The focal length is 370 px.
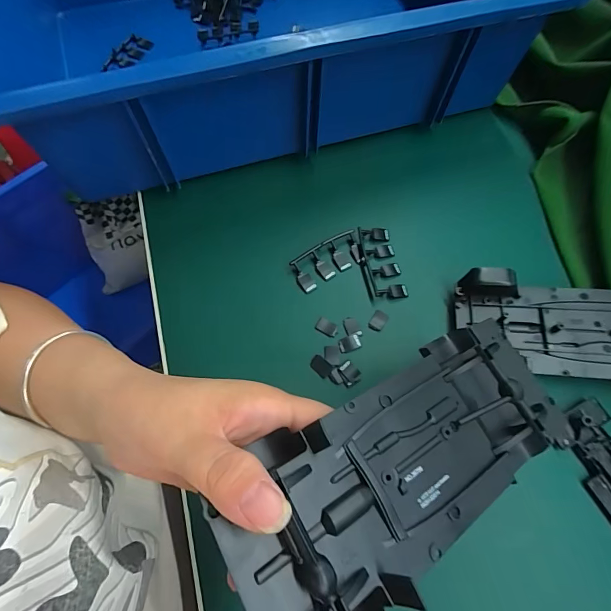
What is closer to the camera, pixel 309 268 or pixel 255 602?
pixel 255 602

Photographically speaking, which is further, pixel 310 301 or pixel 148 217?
pixel 148 217

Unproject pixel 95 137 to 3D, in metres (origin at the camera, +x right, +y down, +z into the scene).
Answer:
(-0.148, -0.119, 0.260)

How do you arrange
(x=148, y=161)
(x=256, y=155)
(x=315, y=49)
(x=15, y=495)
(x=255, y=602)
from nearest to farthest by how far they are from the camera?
(x=255, y=602), (x=15, y=495), (x=315, y=49), (x=148, y=161), (x=256, y=155)

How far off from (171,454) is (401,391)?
103 mm

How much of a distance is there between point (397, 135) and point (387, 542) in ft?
1.11

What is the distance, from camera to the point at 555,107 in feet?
1.07

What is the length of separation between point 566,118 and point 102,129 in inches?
14.66

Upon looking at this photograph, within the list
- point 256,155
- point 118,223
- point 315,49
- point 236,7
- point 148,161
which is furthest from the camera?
point 118,223

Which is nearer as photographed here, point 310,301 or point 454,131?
point 310,301

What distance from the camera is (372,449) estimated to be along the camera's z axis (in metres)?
0.15

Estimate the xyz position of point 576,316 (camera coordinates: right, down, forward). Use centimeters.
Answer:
(19.7, 0.8, 26.7)

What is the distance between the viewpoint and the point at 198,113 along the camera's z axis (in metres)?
0.26

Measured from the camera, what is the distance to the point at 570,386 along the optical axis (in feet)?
0.84

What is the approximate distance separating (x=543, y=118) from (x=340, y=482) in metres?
0.37

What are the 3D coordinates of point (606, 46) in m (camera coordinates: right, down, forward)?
(0.270, -0.232, 0.329)

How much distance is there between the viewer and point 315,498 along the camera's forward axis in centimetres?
14.0

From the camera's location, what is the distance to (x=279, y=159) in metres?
0.34

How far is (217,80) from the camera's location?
0.24 m

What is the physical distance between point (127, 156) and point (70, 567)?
10.38 inches

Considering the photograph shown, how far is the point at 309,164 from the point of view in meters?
0.34

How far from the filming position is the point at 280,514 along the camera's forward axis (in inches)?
4.54
